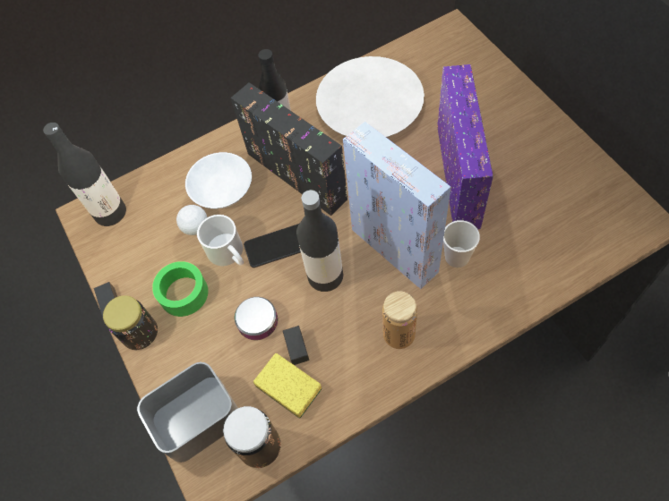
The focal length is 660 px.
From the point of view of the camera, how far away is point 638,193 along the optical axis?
143.1cm

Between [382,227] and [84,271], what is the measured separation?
66.6 centimetres

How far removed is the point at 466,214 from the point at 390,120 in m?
0.345

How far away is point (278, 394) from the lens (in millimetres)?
1248

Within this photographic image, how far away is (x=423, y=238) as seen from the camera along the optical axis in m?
1.182

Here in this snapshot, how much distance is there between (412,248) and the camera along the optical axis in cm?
125.0

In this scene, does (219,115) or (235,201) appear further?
(219,115)

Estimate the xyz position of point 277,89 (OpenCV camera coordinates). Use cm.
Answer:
(-12.6, -35.7, 145.6)

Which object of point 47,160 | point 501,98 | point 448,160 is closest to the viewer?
point 448,160

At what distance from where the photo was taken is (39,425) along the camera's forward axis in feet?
6.946

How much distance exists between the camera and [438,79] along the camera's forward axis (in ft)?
5.343

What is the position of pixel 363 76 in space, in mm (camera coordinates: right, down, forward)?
(71, -434, 1645)

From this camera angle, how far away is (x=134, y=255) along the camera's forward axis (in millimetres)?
1452

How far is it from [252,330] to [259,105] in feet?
1.530

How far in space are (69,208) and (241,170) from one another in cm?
41.1

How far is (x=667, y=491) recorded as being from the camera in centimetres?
188.8

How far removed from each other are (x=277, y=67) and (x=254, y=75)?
0.331ft

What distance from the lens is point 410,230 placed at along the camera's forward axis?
1.201 metres

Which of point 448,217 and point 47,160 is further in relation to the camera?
point 47,160

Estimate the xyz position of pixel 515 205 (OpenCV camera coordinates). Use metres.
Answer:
(0.394, -0.098, 1.440)

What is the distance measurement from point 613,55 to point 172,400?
110.4 centimetres

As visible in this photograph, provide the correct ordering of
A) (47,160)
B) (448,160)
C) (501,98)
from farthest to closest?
(47,160), (501,98), (448,160)
